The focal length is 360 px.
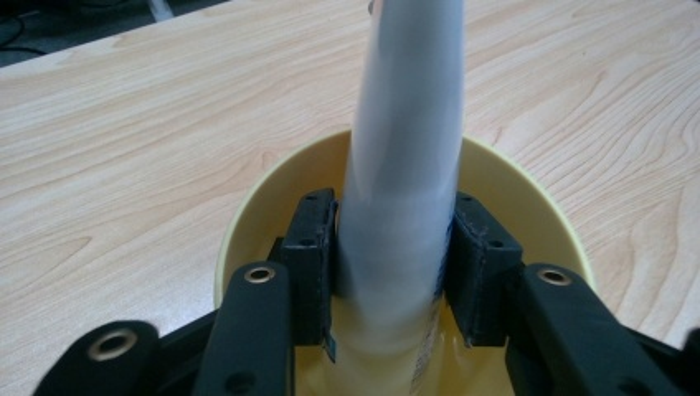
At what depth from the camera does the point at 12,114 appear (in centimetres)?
23.5

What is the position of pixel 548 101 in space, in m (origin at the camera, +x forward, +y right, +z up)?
(0.256, 0.143, 0.070)

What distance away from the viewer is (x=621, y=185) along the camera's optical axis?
218 mm

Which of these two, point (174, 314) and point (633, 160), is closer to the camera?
point (174, 314)

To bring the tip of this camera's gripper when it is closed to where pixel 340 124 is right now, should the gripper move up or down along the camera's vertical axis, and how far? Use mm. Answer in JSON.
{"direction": "up", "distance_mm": 57}

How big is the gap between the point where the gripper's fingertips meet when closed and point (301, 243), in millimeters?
42

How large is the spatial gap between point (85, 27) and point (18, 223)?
151.0 cm

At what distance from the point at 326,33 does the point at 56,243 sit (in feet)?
0.76

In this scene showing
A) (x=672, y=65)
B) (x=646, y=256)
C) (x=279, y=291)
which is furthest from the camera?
(x=672, y=65)

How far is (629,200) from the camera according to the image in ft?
0.70

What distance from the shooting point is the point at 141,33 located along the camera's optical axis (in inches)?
11.18

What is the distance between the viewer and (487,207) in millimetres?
93

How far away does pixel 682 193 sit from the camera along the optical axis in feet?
0.71

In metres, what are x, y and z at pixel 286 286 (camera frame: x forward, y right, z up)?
(0.068, -0.012, -0.017)

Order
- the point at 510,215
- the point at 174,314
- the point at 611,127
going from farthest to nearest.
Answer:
the point at 611,127
the point at 174,314
the point at 510,215

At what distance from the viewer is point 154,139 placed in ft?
0.75

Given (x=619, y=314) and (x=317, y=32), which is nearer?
(x=619, y=314)

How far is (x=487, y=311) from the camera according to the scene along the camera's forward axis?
0.255 feet

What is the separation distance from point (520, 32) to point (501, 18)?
0.02 metres

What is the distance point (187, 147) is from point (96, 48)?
13.3 cm

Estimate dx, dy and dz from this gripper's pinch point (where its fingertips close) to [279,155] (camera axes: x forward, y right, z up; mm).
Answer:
(110, -53, 34)

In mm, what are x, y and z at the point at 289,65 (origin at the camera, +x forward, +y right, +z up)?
(269, -46, 100)

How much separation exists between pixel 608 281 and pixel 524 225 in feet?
0.47

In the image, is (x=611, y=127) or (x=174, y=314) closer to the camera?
(x=174, y=314)

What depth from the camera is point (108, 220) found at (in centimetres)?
19.7

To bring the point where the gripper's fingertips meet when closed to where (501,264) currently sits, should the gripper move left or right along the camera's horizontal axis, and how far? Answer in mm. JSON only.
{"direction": "right", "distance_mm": 22}

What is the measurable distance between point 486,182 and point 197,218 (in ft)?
0.53
